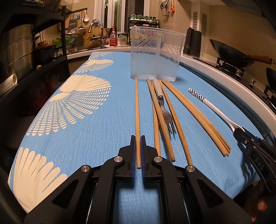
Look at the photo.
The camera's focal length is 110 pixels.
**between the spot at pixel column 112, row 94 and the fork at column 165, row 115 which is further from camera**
The spot at pixel column 112, row 94 is the more distant one.

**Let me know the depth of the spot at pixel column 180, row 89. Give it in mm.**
Its depth is about 263 mm.

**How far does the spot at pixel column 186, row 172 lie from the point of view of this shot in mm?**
Close to 62 mm.

